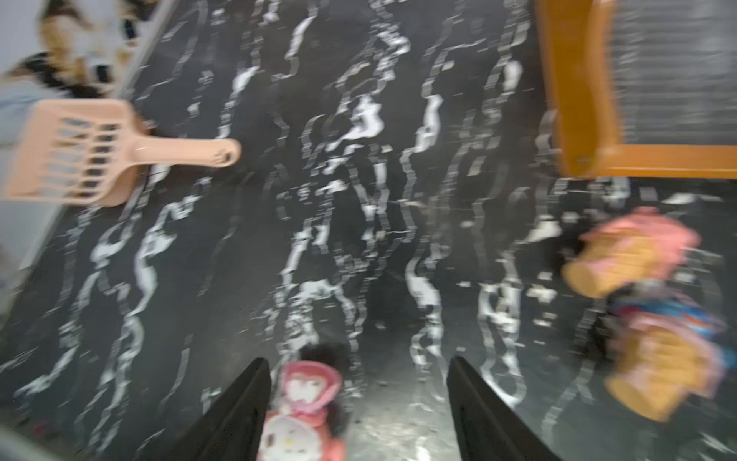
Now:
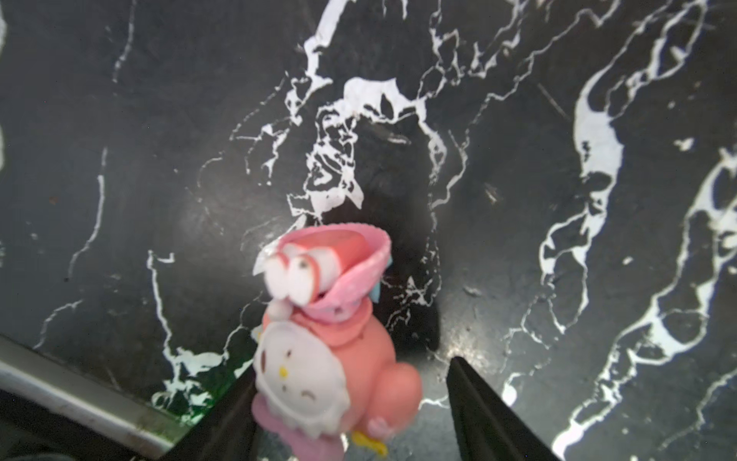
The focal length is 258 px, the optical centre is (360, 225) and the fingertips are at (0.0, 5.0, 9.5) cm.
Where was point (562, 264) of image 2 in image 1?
[429, 358]
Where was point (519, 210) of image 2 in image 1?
[395, 331]
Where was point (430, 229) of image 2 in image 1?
[350, 350]
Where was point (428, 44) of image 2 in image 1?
[337, 262]
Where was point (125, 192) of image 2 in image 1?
[198, 356]
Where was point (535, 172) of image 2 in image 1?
[397, 310]
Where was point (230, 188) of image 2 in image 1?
[250, 344]
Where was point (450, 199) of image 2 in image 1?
[362, 331]
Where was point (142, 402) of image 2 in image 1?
out of view
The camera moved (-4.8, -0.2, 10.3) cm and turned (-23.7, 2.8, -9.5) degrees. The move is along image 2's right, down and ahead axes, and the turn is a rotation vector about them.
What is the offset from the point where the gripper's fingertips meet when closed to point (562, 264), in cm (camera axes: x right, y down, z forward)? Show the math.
Same point in image 1: (429, 358)
Lens distortion: small
With the camera's turn undone = (429, 358) rotated by (23.7, -2.8, 9.5) degrees = (397, 248)
Disparity in x = 397 - 562 = -165 px
Pixels from centre = 397 - 360 = 37 px
Depth = (focal length * move right - pixels from centre * move ahead) / disparity = (258 * (-4.8) - 37 * 10.3) / (-165) = (-1238.4 - 381.1) / (-165) = -1619.5 / (-165) = 9.8 cm
Right of the camera = (x - centre x) * depth / focal length = (562 - 360) * 9.8 / 258 = 7.7 cm
Down from the camera = (y - centre y) * depth / focal length = (264 - 225) * 9.8 / 258 = 1.5 cm
Offset = (right, down, depth) - fingertips = (7.7, 1.5, 9.8) - (0.0, 5.0, 9.5) = (7.7, -3.5, 0.3) cm
Would closing now pinch that exact spot? no
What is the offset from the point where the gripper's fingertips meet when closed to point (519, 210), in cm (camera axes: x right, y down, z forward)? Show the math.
Same point in image 1: (395, 331)
Lens distortion: small
With the camera's turn undone = (395, 331) rotated by (23.7, -2.8, 9.5) degrees = (372, 222)
Disparity in x = 372 - 519 = -147 px
Pixels from centre = 372 - 360 = 12 px
Depth = (focal length * move right - pixels from centre * move ahead) / disparity = (258 * (-4.8) - 12 * 10.3) / (-147) = (-1238.4 - 123.6) / (-147) = -1362 / (-147) = 9.3 cm
Right of the camera = (x - centre x) * depth / focal length = (519 - 360) * 9.3 / 258 = 5.7 cm
Down from the camera = (y - centre y) * depth / focal length = (210 - 225) * 9.3 / 258 = -0.5 cm
Offset = (right, down, depth) - fingertips = (5.7, -0.5, 9.3) - (0.0, 5.0, 9.5) = (5.7, -5.5, -0.2) cm
Would closing now pinch that exact spot? no
